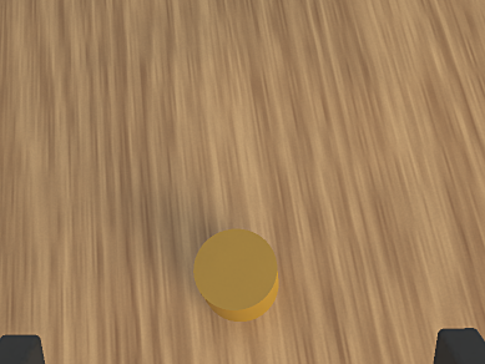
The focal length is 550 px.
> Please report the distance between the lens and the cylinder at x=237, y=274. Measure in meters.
0.191 meters
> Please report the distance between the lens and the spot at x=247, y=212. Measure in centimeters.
22.5 centimeters
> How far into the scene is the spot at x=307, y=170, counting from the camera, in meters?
0.231 meters
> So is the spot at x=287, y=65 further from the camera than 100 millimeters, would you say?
Yes
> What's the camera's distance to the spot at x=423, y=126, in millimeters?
234 millimeters
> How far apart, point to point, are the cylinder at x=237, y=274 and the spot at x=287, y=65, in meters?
0.108 meters
